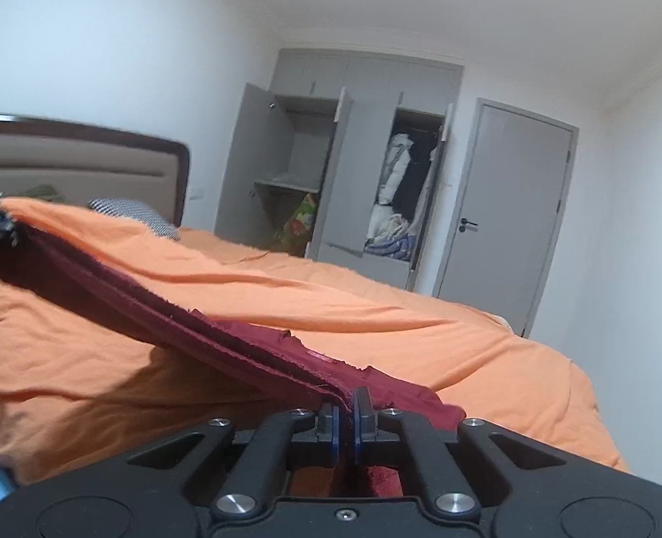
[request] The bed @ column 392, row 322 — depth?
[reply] About 86 cm.
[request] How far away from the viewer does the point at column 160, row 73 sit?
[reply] About 205 cm.
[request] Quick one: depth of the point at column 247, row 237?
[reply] About 355 cm.
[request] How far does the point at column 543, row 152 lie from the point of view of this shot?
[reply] About 257 cm.
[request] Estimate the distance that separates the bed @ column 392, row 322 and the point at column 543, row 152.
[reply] About 256 cm.
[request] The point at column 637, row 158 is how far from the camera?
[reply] About 187 cm.
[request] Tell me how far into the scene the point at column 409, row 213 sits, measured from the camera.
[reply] About 305 cm.
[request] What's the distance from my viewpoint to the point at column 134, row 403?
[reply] About 37 cm.
